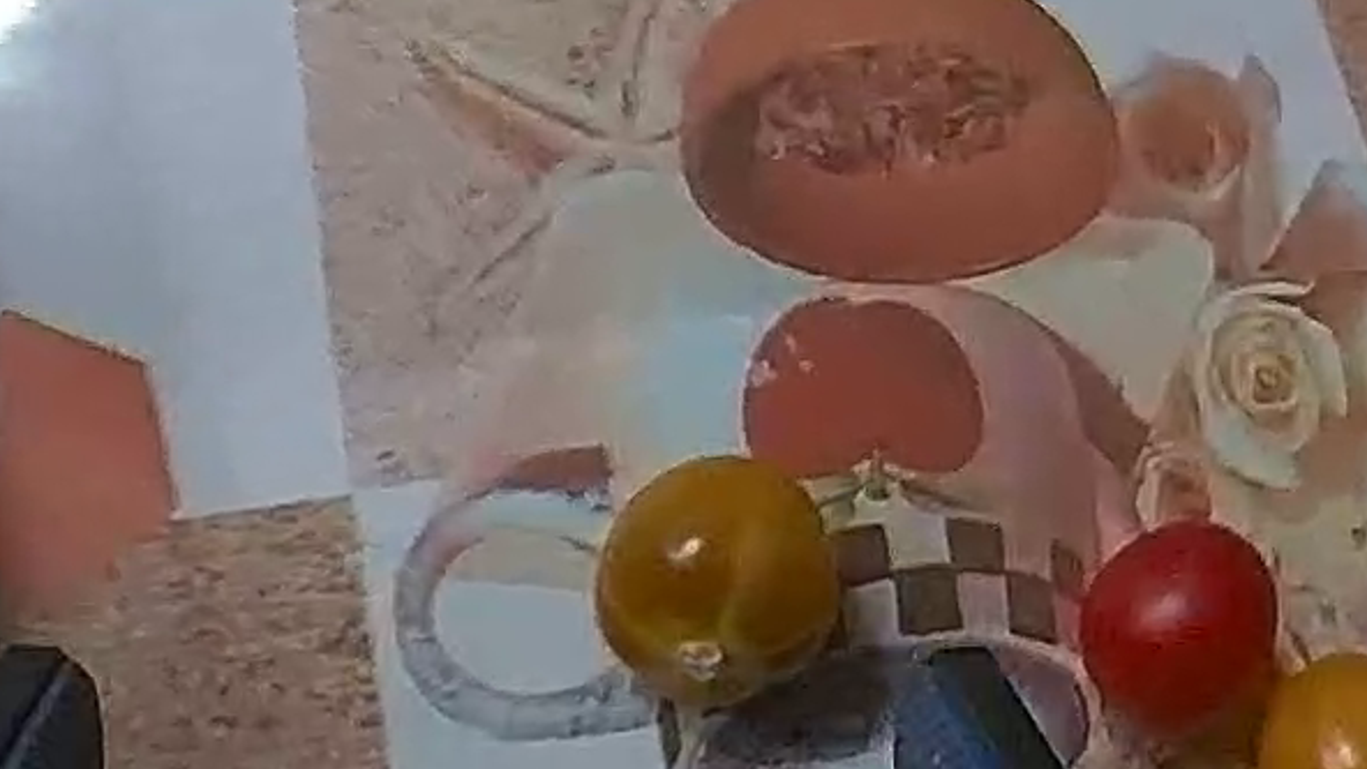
- Which image direction, left or right, takes a centred tool toward the red tomato at column 1178, row 626?
- right
- If the amber tomato at column 716, row 580 were moved halfway toward the yellow tomato at column 1351, row 753, would it then be right of the yellow tomato at column 1351, row 753 in the camera's view?
- no
- Seen from in front of a backlit sign showing this photo, does the amber tomato at column 716, row 580 appear to the right or left of the red tomato at column 1178, row 626?
- left
